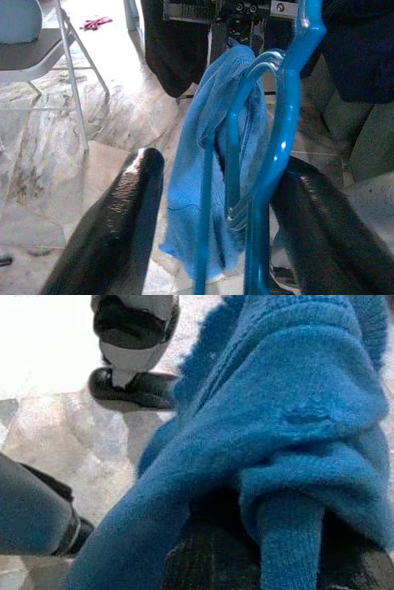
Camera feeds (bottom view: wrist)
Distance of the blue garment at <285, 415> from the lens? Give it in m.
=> Approx. 0.062m
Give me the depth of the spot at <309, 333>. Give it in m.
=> Approx. 0.071m
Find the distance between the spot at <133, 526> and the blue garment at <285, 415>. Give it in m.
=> Approx. 0.040m
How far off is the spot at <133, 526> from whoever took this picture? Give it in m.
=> Approx. 0.086m
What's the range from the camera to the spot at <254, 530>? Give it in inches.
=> Approx. 2.4in
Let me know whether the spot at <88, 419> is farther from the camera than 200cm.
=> No
